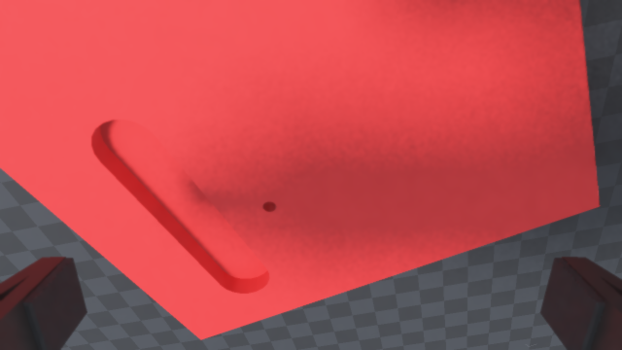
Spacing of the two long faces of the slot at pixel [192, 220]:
1.8 cm
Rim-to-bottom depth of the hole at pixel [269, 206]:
0.3 cm
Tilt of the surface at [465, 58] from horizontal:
0°
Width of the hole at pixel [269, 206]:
0.4 cm
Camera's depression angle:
54°
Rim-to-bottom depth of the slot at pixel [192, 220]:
0.7 cm
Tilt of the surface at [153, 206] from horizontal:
89°
